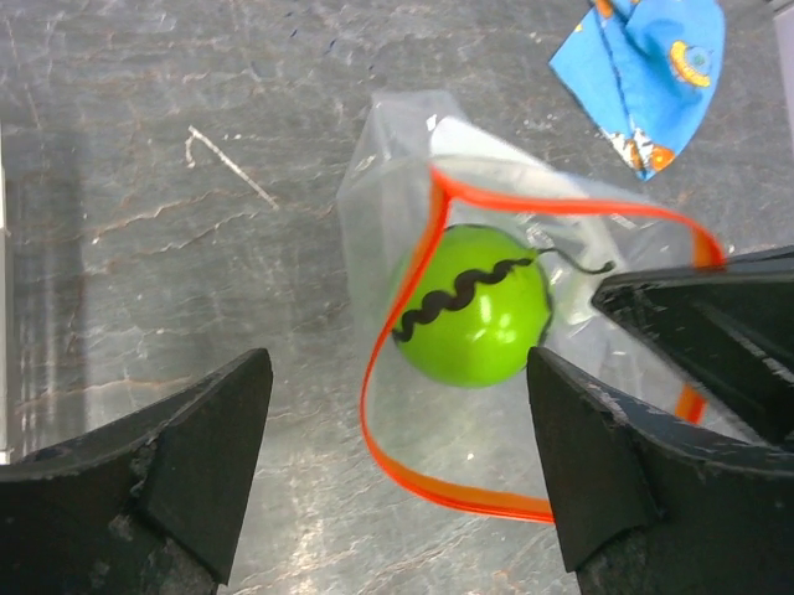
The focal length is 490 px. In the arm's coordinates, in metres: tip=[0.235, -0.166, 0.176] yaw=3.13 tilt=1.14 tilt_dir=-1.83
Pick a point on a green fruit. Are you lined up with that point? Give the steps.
Green fruit: pixel (478, 310)
Where the gripper would land if it went straight down: (271, 376)
Error right in the image ≈ 0.055 m
Error up in the image ≈ 0.024 m
Image right, in the arm's axes = (cos(yaw), sin(yaw)) = (cos(3.13), sin(3.13)) = (-1.000, 0.012)
Image up, in the arm's axes = (-sin(yaw), cos(yaw)) = (-0.012, -1.000)
Move = error right × image right + error up × image up = 0.055 × (-1.000, 0.012) + 0.024 × (-0.012, -1.000) = (-0.055, -0.023) m
Goal = tip + move = (0.235, -0.166) + (-0.055, -0.023) = (0.180, -0.189) m
Length of the move = √((-0.055)² + (-0.023)²) = 0.060 m
Lined up (within 0.02 m)? 0.060 ≥ 0.02, so no
